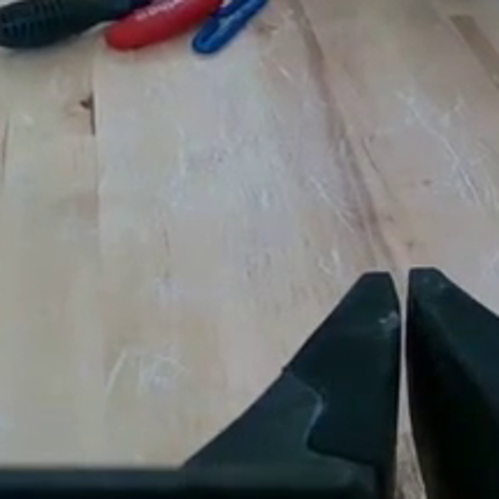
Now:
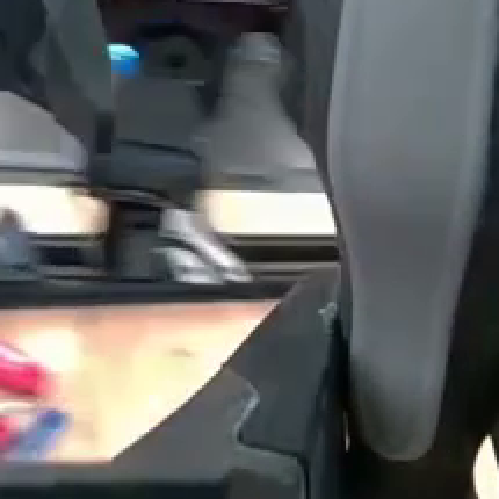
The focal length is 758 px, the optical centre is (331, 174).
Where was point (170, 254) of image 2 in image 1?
out of view
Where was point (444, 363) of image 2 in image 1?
moved
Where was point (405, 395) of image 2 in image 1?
moved
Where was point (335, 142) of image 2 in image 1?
moved
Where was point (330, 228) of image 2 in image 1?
out of view
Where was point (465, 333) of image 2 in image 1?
moved
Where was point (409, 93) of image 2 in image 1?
out of view
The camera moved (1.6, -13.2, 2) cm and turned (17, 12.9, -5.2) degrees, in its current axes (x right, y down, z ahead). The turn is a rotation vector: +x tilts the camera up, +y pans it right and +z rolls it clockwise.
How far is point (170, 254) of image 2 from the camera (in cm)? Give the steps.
Match in image 1: out of view, so can't triangulate
Estimated depth ≈ 58.2 cm
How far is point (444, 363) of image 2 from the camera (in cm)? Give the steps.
Match in image 1: it moved, so can't triangulate
Estimated depth ≈ 8.2 cm
